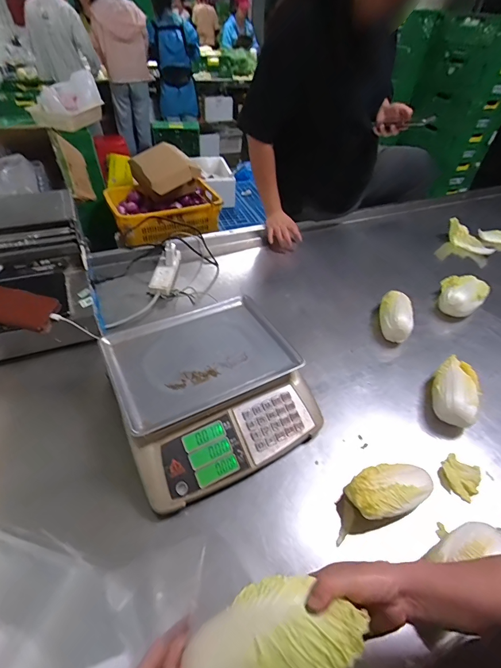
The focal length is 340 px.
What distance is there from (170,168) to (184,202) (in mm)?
212

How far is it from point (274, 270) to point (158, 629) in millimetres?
864

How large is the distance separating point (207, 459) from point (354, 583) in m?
0.29

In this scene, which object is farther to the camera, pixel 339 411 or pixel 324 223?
pixel 324 223

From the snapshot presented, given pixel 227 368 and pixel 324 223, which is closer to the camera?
pixel 227 368

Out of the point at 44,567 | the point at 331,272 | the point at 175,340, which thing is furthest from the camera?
the point at 331,272

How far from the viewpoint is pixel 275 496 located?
0.58 meters

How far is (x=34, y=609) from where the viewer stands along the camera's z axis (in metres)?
0.46

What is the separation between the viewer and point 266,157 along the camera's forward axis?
3.597 feet

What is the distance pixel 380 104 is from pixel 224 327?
0.98m

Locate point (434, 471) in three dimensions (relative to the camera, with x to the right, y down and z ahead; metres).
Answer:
(0.347, 0.259, 0.635)

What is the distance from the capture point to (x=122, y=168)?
2126 mm

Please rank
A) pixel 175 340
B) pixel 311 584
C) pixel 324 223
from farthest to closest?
pixel 324 223 > pixel 175 340 > pixel 311 584

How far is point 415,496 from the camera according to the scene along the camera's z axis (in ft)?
1.78

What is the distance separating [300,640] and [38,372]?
0.73 metres

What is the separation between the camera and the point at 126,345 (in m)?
0.65

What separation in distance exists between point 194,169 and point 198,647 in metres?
2.04

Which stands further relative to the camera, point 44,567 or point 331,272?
point 331,272

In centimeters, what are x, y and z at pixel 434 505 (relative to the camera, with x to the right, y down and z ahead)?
(32.0, 29.8, 58.5)

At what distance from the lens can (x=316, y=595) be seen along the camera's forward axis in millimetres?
345

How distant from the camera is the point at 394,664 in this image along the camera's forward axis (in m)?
0.44

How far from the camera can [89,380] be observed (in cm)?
82.8

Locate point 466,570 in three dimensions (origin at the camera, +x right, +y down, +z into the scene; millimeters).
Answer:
(229, 251, 357)
